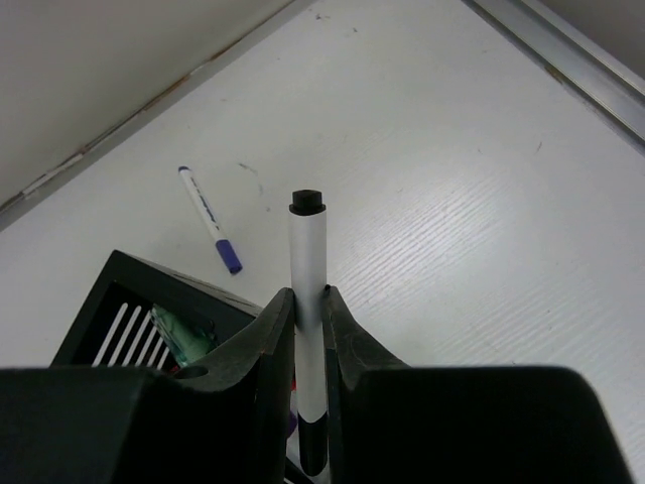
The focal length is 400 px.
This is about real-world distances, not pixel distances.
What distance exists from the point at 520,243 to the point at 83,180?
432 millimetres

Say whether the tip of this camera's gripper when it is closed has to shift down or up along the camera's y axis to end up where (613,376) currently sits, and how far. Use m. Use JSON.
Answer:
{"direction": "down", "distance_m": 0.070}

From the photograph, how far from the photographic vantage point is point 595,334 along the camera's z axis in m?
0.277

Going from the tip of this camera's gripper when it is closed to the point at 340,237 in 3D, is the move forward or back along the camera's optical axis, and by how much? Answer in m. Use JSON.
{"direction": "forward", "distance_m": 0.189}

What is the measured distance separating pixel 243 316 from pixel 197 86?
0.329 metres

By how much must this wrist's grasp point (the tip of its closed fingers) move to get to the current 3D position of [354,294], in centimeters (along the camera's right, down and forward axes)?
(2.9, 2.1, 17.3)

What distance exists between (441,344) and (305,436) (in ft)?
0.544

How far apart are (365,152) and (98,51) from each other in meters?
0.275

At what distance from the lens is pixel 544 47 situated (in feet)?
1.131

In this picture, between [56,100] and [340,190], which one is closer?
[340,190]

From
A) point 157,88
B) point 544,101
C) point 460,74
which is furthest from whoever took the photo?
point 157,88

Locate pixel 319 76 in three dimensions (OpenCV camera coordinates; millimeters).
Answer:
(-4, -165, 388)

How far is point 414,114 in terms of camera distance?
0.354m

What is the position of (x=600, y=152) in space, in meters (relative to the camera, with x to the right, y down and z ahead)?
(0.216, -0.072, 0.309)

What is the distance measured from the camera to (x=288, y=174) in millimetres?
366

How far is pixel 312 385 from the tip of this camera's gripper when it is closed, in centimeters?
3.5

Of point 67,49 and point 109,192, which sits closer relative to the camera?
point 67,49

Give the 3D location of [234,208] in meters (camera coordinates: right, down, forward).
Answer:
(-0.083, -0.034, 0.369)

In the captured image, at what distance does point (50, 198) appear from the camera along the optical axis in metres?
0.427

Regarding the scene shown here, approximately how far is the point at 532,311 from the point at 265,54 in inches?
13.69

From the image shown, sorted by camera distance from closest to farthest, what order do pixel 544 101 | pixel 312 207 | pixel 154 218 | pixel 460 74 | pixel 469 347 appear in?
1. pixel 312 207
2. pixel 469 347
3. pixel 544 101
4. pixel 460 74
5. pixel 154 218

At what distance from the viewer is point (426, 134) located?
1.134ft

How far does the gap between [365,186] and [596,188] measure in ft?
0.587

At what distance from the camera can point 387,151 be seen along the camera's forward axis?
0.350 m

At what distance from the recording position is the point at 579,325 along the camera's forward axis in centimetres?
28.0

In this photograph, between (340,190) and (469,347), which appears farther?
(340,190)

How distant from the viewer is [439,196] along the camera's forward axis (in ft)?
1.076
